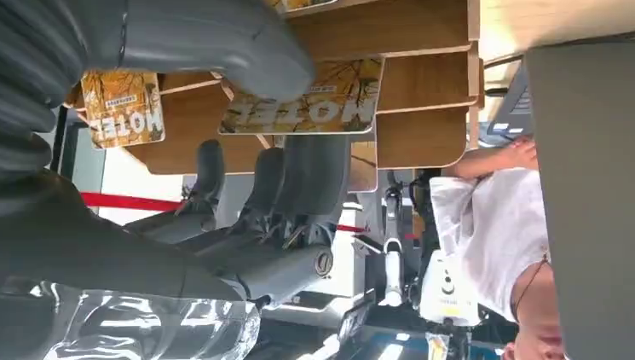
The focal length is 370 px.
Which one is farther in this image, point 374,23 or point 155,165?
point 155,165

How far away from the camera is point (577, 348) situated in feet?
0.710

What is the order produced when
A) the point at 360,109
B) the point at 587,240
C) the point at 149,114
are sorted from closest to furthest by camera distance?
the point at 360,109
the point at 149,114
the point at 587,240

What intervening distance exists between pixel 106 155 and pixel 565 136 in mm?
3327

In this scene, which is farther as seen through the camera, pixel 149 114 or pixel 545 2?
pixel 545 2

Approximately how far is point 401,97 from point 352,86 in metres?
0.035

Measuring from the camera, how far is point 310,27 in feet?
0.483

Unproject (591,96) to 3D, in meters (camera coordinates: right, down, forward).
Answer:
(0.214, -0.065, 0.295)

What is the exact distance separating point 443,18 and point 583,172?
0.204 metres

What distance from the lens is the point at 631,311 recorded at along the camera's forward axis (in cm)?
22.0

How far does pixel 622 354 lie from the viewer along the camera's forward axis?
0.210 metres

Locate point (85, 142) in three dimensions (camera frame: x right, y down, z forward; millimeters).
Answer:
(-1937, -310, 2984)

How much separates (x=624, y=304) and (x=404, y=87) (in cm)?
19.3

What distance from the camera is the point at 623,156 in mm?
266

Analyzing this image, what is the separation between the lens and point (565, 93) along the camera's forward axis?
11.85 inches

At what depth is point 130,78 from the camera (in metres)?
0.178

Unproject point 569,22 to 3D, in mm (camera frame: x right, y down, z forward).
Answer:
(201, -126, 299)

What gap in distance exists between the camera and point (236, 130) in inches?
5.01

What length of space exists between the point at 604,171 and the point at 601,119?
0.151 feet

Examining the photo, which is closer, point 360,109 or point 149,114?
point 360,109

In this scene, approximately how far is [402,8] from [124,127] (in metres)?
0.144

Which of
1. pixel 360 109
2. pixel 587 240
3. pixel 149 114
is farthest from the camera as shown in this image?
pixel 587 240

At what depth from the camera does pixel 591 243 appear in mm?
243
